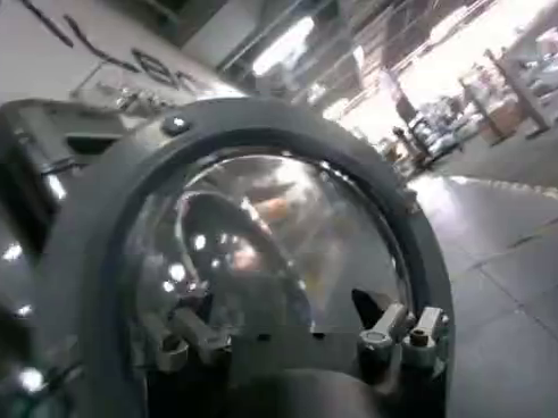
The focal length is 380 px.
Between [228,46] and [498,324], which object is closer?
[498,324]

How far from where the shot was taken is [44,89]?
1864 millimetres

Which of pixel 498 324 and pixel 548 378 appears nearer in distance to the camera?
pixel 548 378

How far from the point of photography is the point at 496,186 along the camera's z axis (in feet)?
9.512

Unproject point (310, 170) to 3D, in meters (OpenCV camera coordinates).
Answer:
(0.033, -0.040, 0.402)

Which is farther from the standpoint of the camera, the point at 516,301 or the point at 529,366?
the point at 516,301

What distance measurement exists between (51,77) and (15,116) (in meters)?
1.744

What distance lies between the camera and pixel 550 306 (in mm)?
1090

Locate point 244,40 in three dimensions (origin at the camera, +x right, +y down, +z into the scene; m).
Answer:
(-0.536, -2.623, 5.841)

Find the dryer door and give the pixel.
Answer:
(268,240)

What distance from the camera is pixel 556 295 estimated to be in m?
1.119

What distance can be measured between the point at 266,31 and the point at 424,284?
20.187ft

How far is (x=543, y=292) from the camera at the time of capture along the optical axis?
3.863ft

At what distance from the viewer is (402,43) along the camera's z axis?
7.874 metres

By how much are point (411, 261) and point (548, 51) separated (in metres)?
5.408

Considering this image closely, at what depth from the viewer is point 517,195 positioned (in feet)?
7.561

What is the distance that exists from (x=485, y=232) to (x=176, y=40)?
4.027m

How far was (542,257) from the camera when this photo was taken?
1394mm
